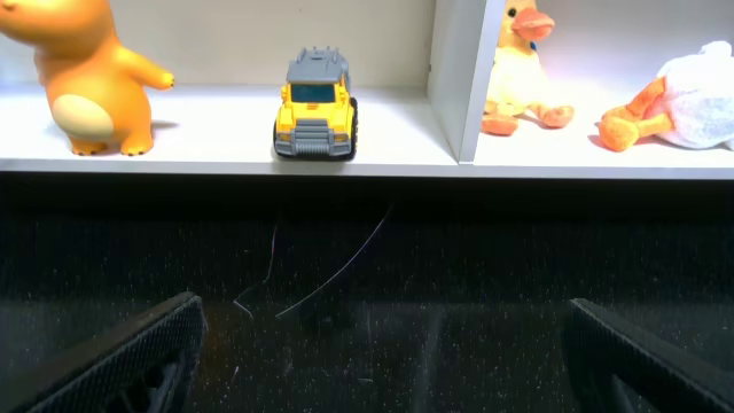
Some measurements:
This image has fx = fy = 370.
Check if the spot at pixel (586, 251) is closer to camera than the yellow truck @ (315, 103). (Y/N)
N
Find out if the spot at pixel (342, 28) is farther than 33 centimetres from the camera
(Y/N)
Y
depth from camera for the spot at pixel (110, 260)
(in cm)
The camera's distance to the spot at pixel (110, 260) comes out to 33.5 centimetres.
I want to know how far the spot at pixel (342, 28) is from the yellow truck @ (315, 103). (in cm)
The yellow truck @ (315, 103) lies at a distance from the spot at pixel (342, 28) of about 19.9 centimetres.
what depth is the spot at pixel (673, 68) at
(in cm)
The distance between the lens and the spot at pixel (673, 68) is 30.9 centimetres.
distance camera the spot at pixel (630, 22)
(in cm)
From the lens, the spot at pixel (630, 22) is about 40.1 centimetres away.
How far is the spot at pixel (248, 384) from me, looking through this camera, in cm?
In this image, the depth of the spot at pixel (248, 384) is roughly 24.0 centimetres.
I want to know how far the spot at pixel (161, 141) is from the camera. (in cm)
The camera's distance to the spot at pixel (161, 141) comes out to 32.3 centimetres.
